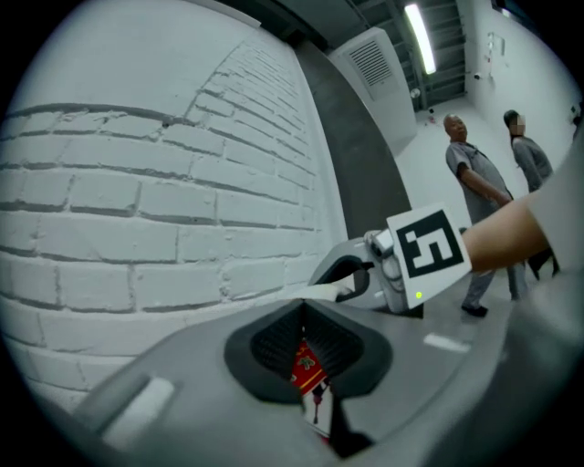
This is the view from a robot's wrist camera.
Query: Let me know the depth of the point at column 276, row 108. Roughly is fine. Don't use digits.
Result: thirty-six centimetres
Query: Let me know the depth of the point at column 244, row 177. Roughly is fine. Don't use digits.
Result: twenty-five centimetres
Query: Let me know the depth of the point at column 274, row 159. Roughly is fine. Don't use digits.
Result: thirty-one centimetres
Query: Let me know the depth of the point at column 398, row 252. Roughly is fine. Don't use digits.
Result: eleven centimetres
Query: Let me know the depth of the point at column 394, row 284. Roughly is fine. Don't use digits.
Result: twelve centimetres
